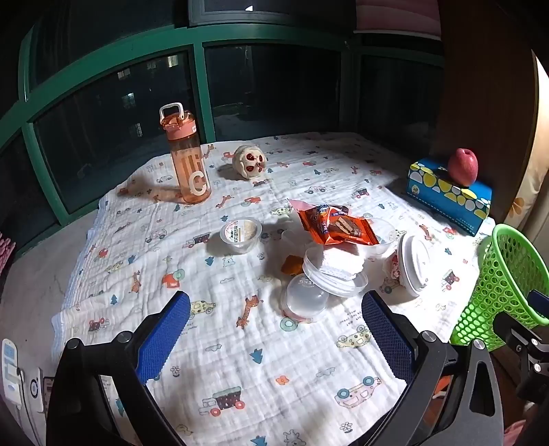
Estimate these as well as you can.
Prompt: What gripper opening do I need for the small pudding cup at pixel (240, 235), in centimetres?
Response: 6.8

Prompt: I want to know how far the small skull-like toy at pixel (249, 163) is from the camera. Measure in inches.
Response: 19.7

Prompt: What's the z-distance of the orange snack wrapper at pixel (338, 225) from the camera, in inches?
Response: 11.2

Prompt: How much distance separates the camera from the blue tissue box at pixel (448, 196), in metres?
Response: 0.344

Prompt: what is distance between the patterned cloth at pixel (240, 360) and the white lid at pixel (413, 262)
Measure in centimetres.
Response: 24.6

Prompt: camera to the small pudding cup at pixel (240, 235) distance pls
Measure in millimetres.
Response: 350

